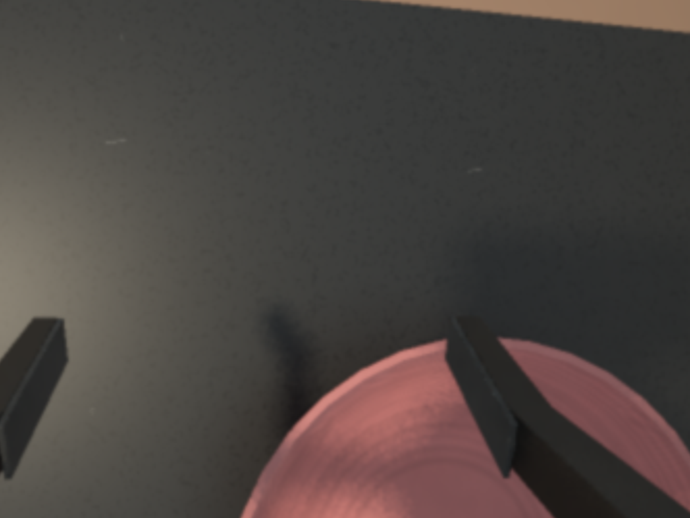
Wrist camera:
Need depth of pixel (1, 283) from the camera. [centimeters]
25.4

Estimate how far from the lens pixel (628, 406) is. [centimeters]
26.5

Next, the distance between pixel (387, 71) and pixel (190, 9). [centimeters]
8.7

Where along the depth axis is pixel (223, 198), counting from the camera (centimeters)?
27.7

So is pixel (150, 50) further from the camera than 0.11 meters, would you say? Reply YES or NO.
YES

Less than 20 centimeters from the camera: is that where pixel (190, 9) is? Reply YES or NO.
NO

